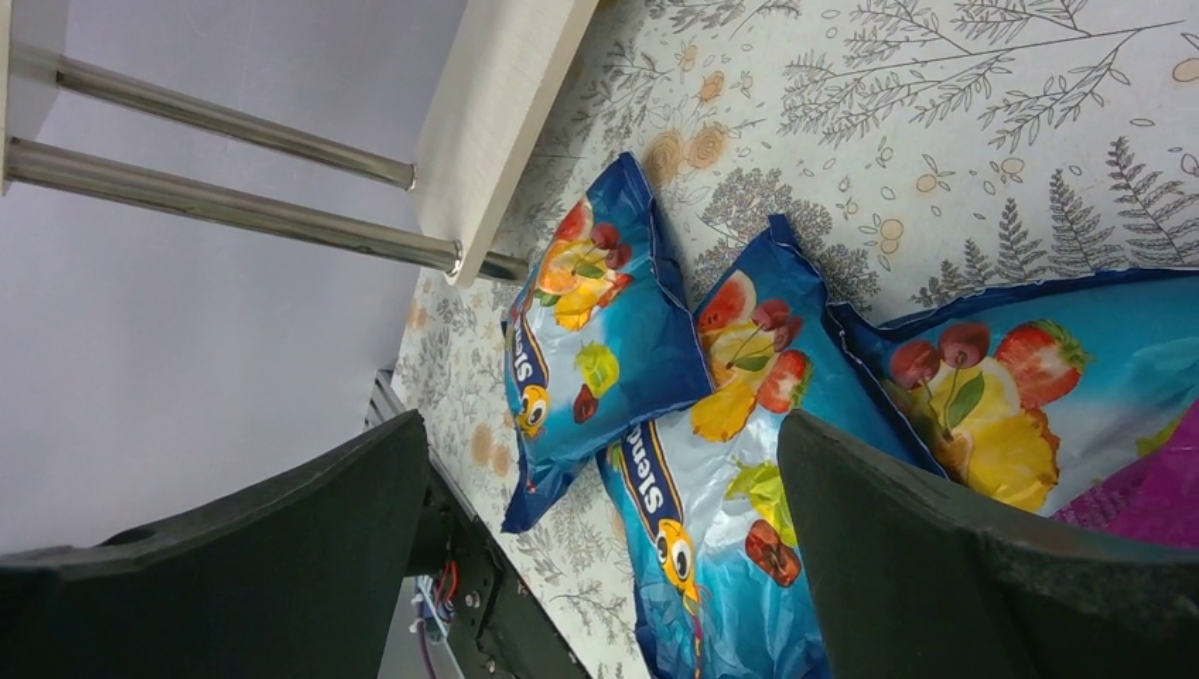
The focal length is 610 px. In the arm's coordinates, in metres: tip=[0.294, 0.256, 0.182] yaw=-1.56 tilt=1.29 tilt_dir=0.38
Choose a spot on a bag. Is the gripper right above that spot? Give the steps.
Bag: at (605, 368)
Spot straight below the gripper: (933, 449)
Error right in the image ≈ -0.160 m
Error up in the image ≈ 0.054 m
Image right, in the arm's axes = (cos(yaw), sin(yaw)) = (cos(-1.56), sin(-1.56)) = (0.011, -1.000)
Image up, in the arm's axes = (-sin(yaw), cos(yaw)) = (1.000, 0.011)
Move = error right × image right + error up × image up = -0.160 × (0.011, -1.000) + 0.054 × (1.000, 0.011) = (0.052, 0.161) m
Target = tip + move = (0.294, 0.256) + (0.052, 0.161) = (0.346, 0.417) m
Length of the move = √(0.052² + 0.161²) = 0.169 m
Lined up (within 0.02 m)? 0.169 ≥ 0.02, so no
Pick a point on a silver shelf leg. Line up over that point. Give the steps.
Silver shelf leg: at (47, 166)
Spot straight below the gripper: (933, 449)
Error right in the image ≈ -0.317 m
Error up in the image ≈ 0.160 m
Image right, in the arm's axes = (cos(yaw), sin(yaw)) = (cos(-1.56), sin(-1.56)) = (0.011, -1.000)
Image up, in the arm's axes = (-sin(yaw), cos(yaw)) = (1.000, 0.011)
Move = error right × image right + error up × image up = -0.317 × (0.011, -1.000) + 0.160 × (1.000, 0.011) = (0.157, 0.319) m
Target = tip + move = (0.294, 0.256) + (0.157, 0.319) = (0.451, 0.575) m
Length of the move = √(0.157² + 0.319²) = 0.356 m
Lined up already (within 0.02 m)? 0.356 ≥ 0.02, so no
